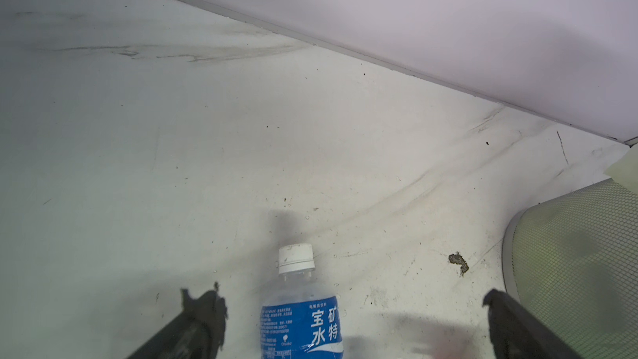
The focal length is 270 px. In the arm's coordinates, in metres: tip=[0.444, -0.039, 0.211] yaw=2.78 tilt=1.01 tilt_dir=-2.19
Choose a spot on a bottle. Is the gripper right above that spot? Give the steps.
Bottle: pixel (300, 322)
Going straight down, the gripper lands at: (295, 307)
Offset right in the picture ≈ 0.004 m
Offset up in the picture ≈ -0.009 m
Picture right, in the arm's axes = (cos(yaw), sin(yaw)) = (cos(2.78), sin(2.78)) = (-0.935, 0.354)
Picture up, in the arm's axes = (-sin(yaw), cos(yaw)) = (-0.354, -0.935)
Move = offset right × picture right + offset up × picture up = 0.004 × (-0.935, 0.354) + (-0.009) × (-0.354, -0.935) = (-0.001, 0.010) m
Goal = tip + move = (0.444, -0.039) + (-0.001, 0.010) = (0.443, -0.029) m
Length of the move = √((-0.001)² + 0.010²) = 0.010 m
Lined up (within 0.02 m)? 0.010 < 0.02, so yes
